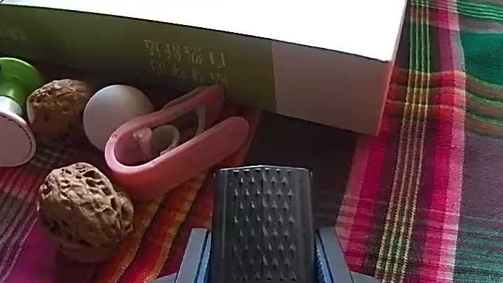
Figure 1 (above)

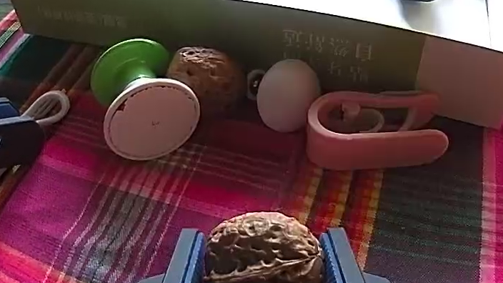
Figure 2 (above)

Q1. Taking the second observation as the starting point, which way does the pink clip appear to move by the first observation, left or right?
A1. Left

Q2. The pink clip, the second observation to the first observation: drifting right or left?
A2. Left

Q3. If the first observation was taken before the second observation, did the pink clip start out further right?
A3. No

